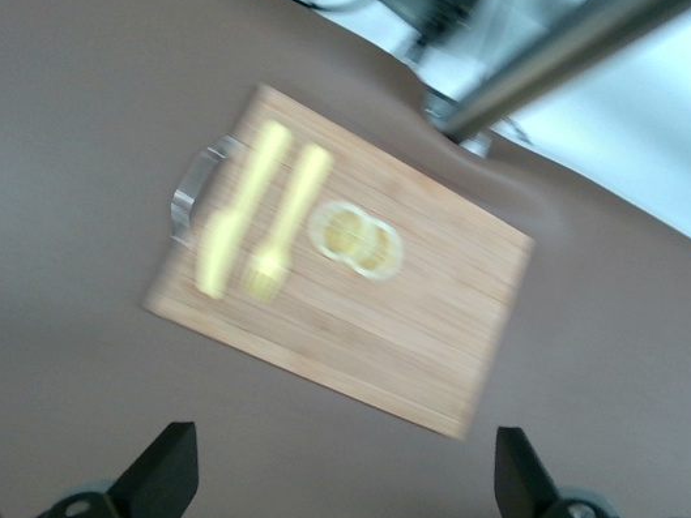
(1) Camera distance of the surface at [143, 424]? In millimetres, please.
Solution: 446 millimetres
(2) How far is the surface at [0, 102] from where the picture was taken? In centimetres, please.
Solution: 44.0 centimetres
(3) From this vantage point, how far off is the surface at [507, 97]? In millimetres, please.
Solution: 420 millimetres
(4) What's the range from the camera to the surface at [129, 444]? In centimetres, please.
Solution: 44.2 centimetres
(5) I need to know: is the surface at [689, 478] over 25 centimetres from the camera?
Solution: yep
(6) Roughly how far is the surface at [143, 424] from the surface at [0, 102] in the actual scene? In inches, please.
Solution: 11.7 inches
